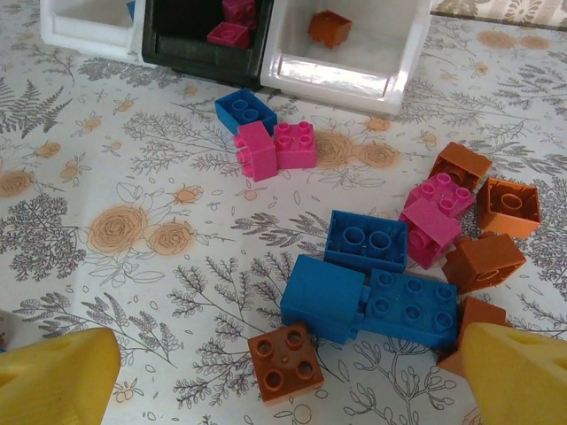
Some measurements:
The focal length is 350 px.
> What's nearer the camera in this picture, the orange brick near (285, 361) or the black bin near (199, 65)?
It's the orange brick.
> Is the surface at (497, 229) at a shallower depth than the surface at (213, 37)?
yes
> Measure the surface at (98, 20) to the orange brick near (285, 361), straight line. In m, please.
That's roughly 0.428 m.
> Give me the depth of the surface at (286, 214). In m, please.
0.251 m from the camera.
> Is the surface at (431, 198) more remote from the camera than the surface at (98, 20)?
no
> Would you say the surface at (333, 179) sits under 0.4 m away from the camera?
yes
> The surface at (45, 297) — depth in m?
0.216 m.
